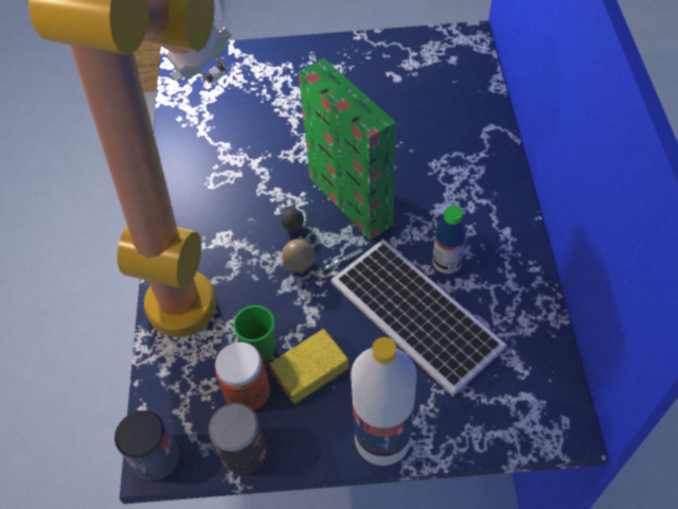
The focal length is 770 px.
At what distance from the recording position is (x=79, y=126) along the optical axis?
2.68m

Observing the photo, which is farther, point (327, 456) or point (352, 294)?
point (352, 294)

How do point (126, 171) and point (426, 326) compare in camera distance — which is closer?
point (126, 171)

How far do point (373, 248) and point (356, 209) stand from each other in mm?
79

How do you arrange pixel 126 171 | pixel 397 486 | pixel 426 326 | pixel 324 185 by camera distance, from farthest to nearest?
1. pixel 397 486
2. pixel 324 185
3. pixel 426 326
4. pixel 126 171

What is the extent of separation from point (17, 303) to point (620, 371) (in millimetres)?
1792

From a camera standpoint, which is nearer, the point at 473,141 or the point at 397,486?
the point at 473,141

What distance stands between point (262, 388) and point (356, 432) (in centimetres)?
17.1

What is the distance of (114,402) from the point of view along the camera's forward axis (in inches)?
82.20

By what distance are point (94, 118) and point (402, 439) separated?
622 millimetres

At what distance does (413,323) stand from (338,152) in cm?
32.6

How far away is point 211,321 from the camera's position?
1.35m

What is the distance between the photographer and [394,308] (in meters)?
1.34

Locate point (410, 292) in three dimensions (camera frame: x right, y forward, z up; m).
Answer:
(0.126, 1.357, -0.066)

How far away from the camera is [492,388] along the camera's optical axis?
1262mm

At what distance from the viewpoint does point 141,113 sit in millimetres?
998

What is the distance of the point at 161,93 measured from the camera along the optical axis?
5.526ft

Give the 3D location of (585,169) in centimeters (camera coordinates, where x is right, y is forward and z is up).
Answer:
(38.5, 119.9, 13.3)

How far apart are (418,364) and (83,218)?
1529 millimetres

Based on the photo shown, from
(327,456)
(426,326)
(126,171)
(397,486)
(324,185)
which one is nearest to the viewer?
(126,171)

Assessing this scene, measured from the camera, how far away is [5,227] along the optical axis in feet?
8.01

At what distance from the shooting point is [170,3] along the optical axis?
0.97 meters

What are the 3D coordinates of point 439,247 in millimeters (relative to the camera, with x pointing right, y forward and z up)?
(173, 1325, 12)
